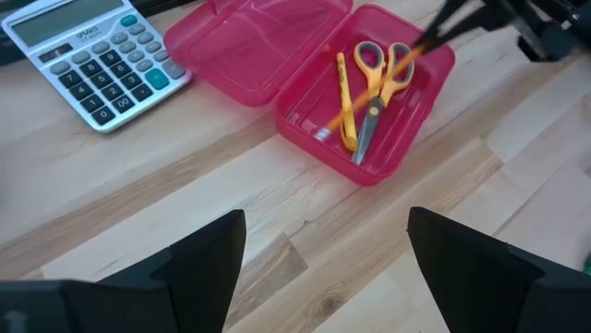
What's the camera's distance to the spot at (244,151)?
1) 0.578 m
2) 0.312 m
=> 2)
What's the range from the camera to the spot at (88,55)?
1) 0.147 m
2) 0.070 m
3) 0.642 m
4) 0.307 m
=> 4)
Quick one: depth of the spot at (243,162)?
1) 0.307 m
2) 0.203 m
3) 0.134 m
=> 1)
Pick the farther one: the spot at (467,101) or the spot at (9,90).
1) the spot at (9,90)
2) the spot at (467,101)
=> 2)
